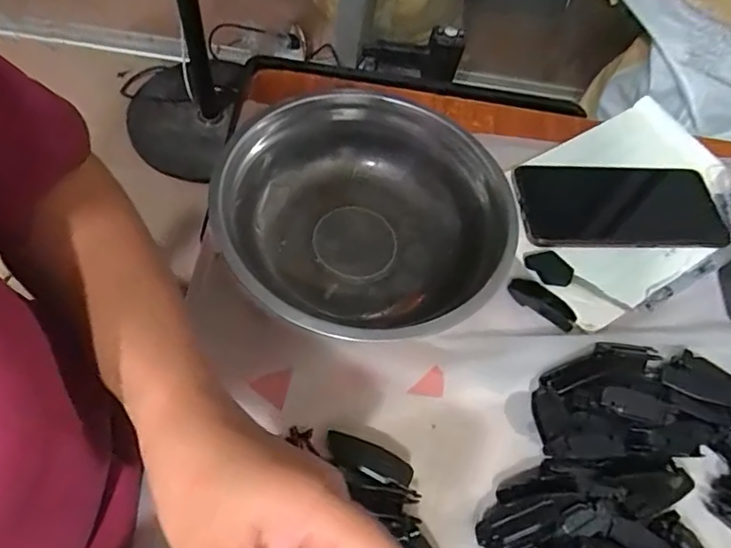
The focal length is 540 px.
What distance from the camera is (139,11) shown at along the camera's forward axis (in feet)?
5.819

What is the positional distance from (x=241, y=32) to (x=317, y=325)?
1114mm

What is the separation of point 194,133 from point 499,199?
0.946m

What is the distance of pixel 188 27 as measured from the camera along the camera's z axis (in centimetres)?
97.4

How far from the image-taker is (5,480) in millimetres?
194

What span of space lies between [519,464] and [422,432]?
0.065 metres

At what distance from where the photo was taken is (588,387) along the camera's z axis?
35.7cm

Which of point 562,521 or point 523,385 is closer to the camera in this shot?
point 562,521

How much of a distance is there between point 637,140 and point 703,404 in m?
0.231

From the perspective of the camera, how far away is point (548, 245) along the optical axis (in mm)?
427

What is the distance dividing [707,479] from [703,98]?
2.696ft

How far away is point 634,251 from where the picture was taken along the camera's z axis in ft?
1.428

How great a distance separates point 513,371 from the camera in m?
0.377

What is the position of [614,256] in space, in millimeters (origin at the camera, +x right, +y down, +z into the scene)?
(195, -14, 433)

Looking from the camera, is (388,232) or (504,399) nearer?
(504,399)

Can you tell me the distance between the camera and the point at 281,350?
0.342m

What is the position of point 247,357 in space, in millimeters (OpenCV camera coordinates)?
(-73, 52, 330)

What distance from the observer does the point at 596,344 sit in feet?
1.256

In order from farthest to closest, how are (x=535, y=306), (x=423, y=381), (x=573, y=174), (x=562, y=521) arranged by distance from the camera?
(x=573, y=174) > (x=535, y=306) > (x=423, y=381) > (x=562, y=521)

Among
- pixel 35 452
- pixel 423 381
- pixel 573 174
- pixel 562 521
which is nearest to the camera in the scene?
pixel 35 452

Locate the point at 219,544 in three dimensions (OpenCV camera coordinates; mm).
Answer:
(-53, 97, 191)

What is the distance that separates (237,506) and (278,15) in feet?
5.254
